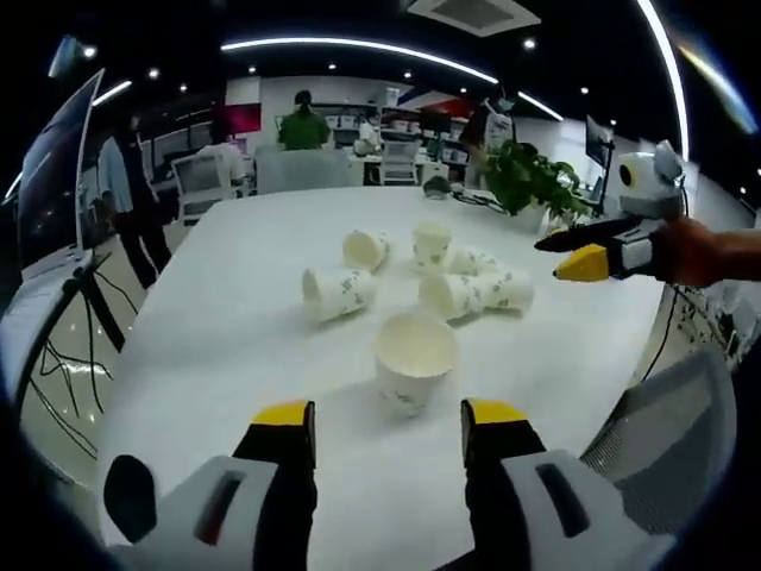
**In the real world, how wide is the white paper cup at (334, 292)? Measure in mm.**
59 mm

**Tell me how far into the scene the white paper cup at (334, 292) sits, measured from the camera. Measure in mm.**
302 mm

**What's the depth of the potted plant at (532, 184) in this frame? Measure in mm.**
661 mm

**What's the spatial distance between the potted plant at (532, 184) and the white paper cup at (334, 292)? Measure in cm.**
71.7 cm

